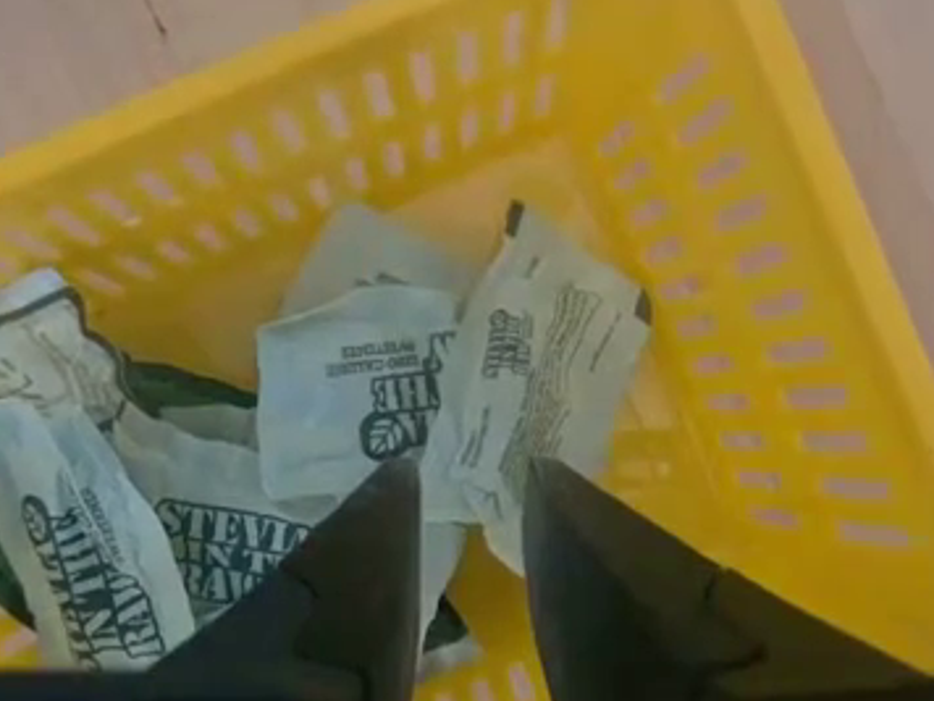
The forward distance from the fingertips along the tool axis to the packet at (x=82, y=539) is 0.7 inches.
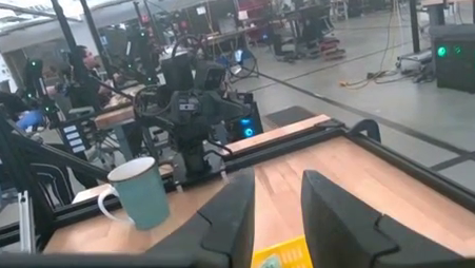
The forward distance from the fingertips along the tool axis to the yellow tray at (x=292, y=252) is 10.2 inches.
